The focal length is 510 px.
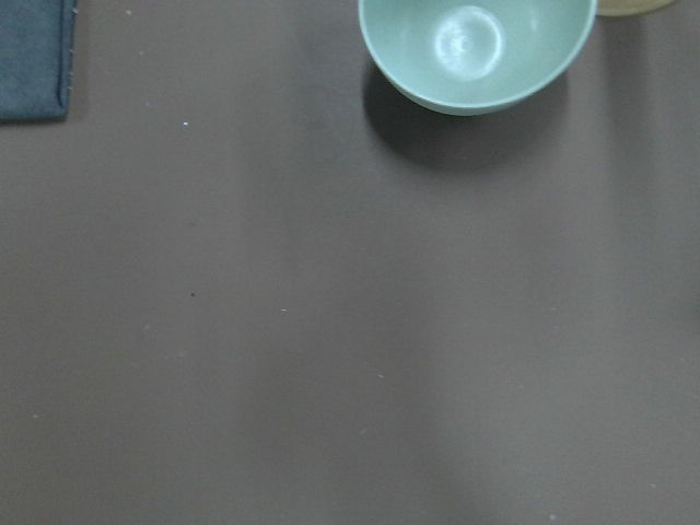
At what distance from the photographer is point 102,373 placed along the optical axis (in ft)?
1.197

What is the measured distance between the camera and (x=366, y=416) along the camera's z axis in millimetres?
338

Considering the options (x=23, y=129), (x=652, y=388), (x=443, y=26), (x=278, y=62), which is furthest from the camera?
(x=23, y=129)

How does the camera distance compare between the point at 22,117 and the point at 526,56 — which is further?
the point at 22,117

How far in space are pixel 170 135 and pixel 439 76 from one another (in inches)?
7.76

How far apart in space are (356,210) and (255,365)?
12.8 centimetres

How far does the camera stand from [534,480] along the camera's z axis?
1.054 ft

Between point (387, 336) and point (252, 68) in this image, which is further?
point (252, 68)

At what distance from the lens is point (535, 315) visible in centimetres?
32.8

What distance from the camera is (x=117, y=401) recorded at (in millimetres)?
362

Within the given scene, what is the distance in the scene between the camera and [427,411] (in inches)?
13.11

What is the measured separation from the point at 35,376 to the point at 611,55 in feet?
1.519

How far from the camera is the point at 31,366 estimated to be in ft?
1.223

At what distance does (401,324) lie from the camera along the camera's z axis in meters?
0.339

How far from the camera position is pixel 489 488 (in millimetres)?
325

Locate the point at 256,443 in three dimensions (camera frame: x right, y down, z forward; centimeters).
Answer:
(-6.5, 12.5, 34.6)

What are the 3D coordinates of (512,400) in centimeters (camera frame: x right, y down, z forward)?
(10.4, 9.0, 32.6)

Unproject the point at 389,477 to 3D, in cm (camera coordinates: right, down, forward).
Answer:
(2.5, 14.3, 33.3)

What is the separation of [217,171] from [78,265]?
0.126 meters

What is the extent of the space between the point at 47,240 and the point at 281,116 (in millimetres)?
199

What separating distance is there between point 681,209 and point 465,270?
0.141 metres

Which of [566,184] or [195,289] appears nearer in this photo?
[566,184]

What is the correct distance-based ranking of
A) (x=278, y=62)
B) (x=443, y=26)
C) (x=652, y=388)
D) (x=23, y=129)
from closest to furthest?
(x=652, y=388)
(x=443, y=26)
(x=278, y=62)
(x=23, y=129)
